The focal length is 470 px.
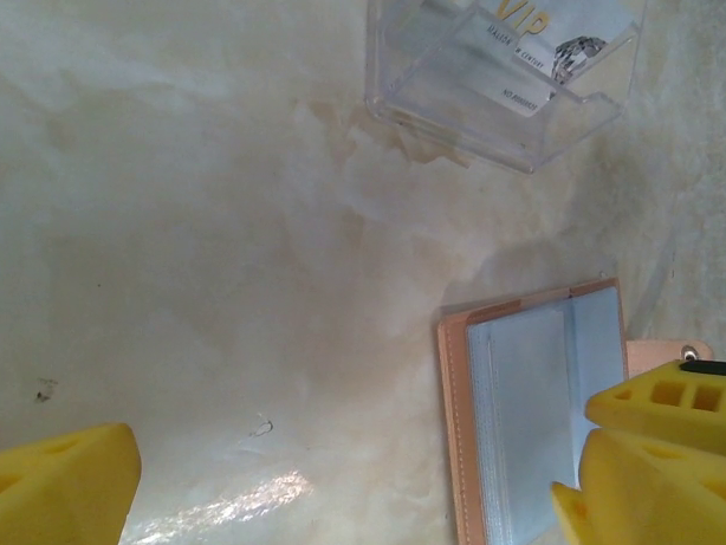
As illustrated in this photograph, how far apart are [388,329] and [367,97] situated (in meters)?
0.083

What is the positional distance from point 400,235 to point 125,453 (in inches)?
4.55

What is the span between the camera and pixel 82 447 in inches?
3.03

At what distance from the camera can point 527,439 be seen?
20.1 centimetres

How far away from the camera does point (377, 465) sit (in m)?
0.162

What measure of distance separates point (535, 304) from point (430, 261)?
0.227 feet

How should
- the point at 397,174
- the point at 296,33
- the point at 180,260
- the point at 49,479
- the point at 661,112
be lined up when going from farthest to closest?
the point at 661,112 > the point at 397,174 > the point at 296,33 > the point at 180,260 > the point at 49,479

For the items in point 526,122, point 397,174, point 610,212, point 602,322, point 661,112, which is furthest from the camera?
point 661,112

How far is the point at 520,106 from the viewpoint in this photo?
0.226 m

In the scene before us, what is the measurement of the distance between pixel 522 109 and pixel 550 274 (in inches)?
3.30

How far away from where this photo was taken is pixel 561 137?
0.830 feet

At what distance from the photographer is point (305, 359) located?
146mm

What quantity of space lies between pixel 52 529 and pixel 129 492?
0.023 m

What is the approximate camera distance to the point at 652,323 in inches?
12.75

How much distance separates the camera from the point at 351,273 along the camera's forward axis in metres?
0.159

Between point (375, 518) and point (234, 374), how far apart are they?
0.250 feet

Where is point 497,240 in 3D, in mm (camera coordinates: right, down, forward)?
(61, -14, 212)

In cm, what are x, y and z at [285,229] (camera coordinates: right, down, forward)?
(-2.4, -1.3, 14.4)

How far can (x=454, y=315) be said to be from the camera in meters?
0.189

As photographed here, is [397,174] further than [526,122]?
No

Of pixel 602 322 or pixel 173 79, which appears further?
pixel 602 322

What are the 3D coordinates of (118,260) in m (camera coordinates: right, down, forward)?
(-0.060, -0.003, 0.113)

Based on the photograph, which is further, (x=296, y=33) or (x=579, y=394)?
(x=579, y=394)
